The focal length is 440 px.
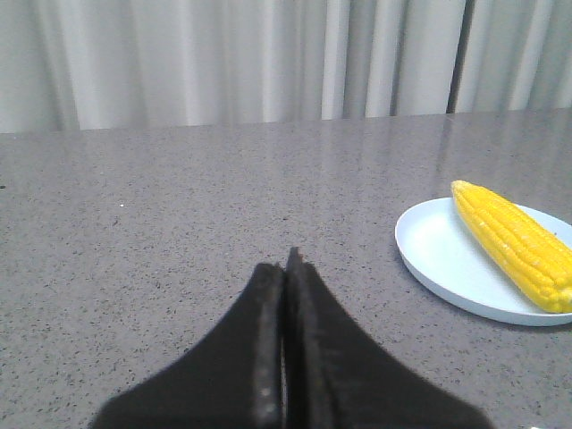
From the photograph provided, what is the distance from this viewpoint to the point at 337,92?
78.3cm

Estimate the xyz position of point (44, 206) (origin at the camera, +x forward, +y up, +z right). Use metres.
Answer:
(0.500, -0.014, -0.275)

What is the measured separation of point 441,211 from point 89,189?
41.2 centimetres

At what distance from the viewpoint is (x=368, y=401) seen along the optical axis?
0.062 meters

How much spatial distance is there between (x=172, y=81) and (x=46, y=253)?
40.2cm

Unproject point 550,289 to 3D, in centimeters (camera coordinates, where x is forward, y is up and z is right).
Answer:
(33.3, -7.1, 19.9)

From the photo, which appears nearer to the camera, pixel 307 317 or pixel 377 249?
pixel 307 317

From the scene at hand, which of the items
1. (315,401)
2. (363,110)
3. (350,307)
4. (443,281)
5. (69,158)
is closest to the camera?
(315,401)

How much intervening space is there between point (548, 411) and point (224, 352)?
284 millimetres

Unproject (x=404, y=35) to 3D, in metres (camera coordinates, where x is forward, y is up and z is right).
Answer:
(0.784, 0.283, 0.209)

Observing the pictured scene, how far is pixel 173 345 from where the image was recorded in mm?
318

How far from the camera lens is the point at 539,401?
0.913 feet

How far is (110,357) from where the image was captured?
0.308 metres

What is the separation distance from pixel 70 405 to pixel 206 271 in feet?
0.488

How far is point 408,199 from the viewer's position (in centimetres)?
52.1

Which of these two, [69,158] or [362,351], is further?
[69,158]

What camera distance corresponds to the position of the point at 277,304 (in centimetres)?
9.6

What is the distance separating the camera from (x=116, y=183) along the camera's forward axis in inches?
21.77

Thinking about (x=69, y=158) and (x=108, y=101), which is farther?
(x=108, y=101)

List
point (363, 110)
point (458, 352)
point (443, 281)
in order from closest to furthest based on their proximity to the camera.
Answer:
point (458, 352) < point (443, 281) < point (363, 110)

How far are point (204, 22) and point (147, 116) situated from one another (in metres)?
0.188

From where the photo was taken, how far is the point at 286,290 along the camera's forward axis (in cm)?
11.4

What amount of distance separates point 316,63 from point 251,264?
0.477 meters
